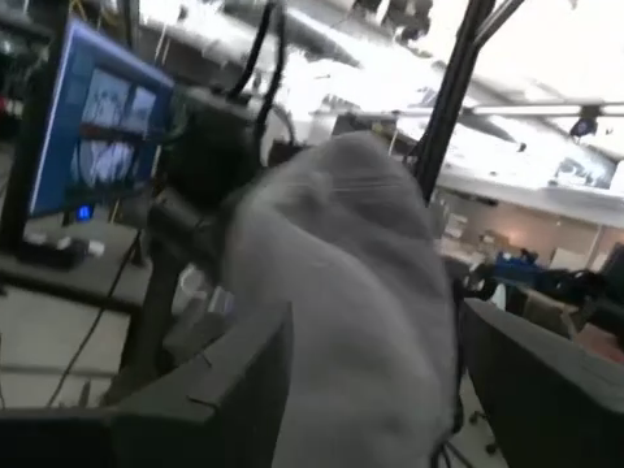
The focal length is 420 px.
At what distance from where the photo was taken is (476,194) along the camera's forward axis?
519.7 centimetres

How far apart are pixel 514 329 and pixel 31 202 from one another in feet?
3.367

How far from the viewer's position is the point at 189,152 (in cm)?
32.4

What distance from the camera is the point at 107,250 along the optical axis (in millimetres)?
1189

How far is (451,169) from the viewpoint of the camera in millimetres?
5300

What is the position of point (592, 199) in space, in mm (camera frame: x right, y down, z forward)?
(3248, -400, 4700)

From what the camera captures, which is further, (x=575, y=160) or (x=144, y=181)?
(x=575, y=160)

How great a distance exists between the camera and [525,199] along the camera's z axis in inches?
196.68

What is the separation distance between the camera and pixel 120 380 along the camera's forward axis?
624mm

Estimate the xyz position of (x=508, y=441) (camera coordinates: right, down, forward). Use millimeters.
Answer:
(39, 41, 80)

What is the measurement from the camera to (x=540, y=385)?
0.069 metres

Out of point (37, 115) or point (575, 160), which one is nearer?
point (37, 115)

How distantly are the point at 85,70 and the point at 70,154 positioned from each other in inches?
7.41

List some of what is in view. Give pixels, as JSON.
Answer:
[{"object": "hat", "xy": [349, 299]}]

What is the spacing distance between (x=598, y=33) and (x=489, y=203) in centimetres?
228.3

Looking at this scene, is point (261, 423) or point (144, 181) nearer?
point (261, 423)

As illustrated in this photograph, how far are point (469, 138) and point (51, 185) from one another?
505.1cm

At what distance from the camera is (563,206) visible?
482.6 cm
